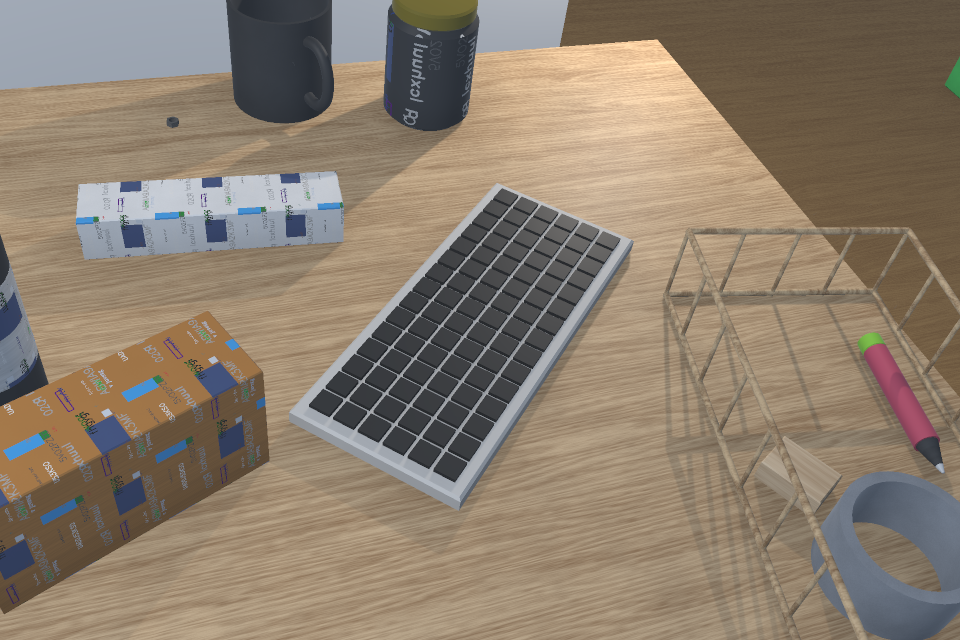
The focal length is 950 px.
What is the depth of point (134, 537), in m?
0.563
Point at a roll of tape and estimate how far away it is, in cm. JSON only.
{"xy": [912, 520], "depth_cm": 61.9}
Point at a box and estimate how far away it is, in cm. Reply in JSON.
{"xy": [208, 214], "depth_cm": 71.5}
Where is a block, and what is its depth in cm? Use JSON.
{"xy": [808, 471], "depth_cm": 63.6}
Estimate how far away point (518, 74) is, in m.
0.973
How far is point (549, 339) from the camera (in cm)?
69.4
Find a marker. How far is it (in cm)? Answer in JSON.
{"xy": [901, 398], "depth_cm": 69.6}
